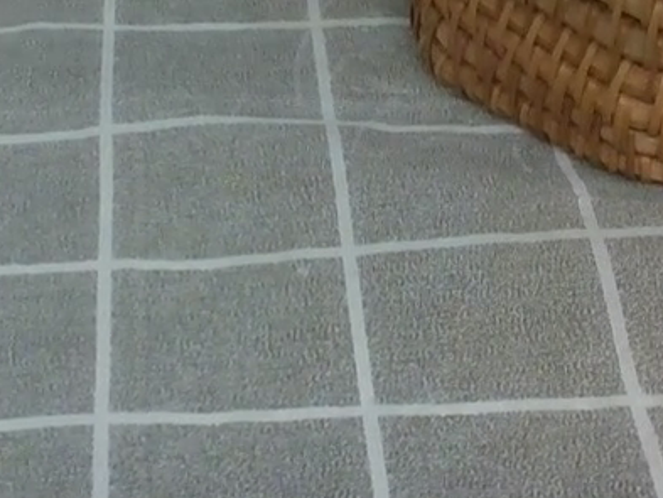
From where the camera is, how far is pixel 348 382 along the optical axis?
287mm

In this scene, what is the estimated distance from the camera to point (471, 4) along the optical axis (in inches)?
13.21

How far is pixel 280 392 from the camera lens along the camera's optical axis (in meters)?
0.285

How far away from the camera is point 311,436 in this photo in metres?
0.277

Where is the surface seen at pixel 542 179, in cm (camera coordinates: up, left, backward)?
(1.5, -4.5, -33.2)

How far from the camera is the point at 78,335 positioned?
11.54 inches

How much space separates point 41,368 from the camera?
0.939 feet

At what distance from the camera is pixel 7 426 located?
275 mm

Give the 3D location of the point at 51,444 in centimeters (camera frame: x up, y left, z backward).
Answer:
(-3.6, 5.1, -27.3)

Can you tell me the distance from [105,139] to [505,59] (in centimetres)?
8.9

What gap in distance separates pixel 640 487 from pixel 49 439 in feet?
0.346

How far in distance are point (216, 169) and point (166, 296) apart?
39 mm

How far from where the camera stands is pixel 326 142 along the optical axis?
33.7 cm

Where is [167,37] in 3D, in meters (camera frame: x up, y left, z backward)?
(0.051, 0.039, -0.364)

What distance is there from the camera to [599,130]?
1.071ft
